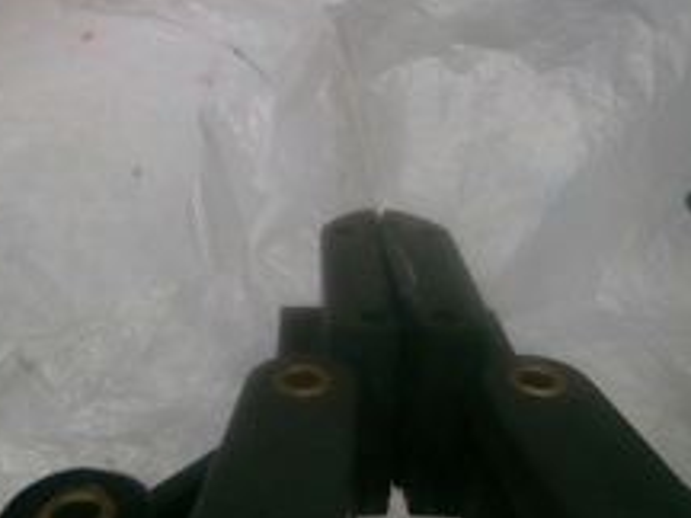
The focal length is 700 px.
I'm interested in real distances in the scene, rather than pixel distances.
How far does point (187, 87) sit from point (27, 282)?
68 millimetres

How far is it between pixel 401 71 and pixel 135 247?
80 mm

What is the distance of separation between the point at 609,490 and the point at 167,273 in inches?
4.51

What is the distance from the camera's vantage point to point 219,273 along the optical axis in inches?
5.99

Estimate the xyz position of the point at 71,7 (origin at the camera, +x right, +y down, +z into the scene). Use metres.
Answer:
(-0.084, -0.077, 0.208)

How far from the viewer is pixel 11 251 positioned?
157mm

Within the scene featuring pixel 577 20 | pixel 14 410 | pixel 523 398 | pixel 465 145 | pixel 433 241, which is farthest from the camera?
pixel 577 20

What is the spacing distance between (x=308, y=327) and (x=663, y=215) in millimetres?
101

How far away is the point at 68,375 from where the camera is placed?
0.139 meters

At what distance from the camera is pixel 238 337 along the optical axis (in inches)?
5.63

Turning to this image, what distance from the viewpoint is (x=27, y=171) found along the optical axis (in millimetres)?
171

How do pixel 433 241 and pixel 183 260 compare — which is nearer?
pixel 433 241

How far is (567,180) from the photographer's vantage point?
6.32 inches

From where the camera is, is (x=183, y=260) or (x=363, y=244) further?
(x=183, y=260)

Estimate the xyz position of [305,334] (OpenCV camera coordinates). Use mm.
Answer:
(-5, 9, 87)

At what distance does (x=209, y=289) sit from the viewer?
0.492ft

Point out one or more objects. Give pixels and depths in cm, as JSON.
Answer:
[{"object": "plastic bag", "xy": [539, 107], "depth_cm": 17.3}]

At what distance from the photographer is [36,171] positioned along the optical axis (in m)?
0.171
